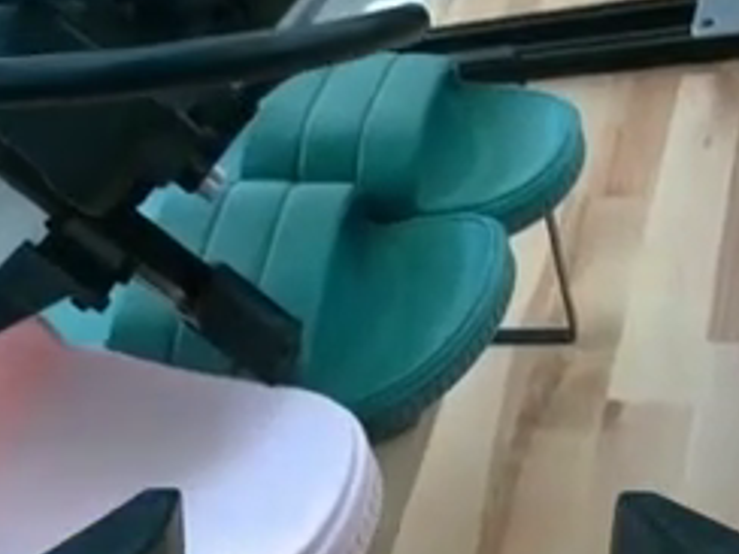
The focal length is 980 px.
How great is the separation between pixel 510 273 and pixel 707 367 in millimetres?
209

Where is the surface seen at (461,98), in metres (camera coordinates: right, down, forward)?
(0.038, -0.074, 0.424)

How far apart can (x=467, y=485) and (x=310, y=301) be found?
0.204 metres

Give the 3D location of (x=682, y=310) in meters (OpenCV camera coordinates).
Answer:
(0.172, 0.020, 0.553)

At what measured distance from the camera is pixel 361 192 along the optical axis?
1.255 feet

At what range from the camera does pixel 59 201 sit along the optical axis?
10.77 inches

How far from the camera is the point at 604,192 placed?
2.136ft

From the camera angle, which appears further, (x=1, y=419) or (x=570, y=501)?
(x=570, y=501)

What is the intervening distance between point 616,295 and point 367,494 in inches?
12.69

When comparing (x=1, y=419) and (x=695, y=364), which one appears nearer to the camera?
(x=1, y=419)

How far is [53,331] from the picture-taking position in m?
0.348

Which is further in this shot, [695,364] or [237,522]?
[695,364]

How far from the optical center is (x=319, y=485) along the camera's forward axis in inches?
11.52

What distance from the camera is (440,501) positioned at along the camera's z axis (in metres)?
0.501

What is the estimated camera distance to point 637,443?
0.492 m

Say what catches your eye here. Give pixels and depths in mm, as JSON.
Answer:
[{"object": "pale pink slide", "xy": [62, 488], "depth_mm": 311}]

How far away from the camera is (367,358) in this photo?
0.339 metres

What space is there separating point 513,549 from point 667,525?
0.389 metres
